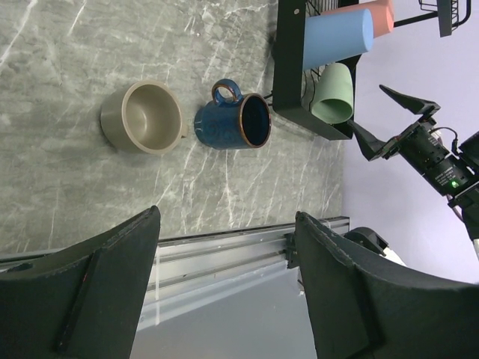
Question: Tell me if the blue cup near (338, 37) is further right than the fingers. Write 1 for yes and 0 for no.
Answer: 1

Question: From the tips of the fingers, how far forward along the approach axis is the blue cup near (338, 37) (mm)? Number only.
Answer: 365

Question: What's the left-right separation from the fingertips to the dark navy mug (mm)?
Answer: 2 right

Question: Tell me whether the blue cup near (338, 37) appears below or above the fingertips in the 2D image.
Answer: above

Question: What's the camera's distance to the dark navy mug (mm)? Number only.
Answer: 323

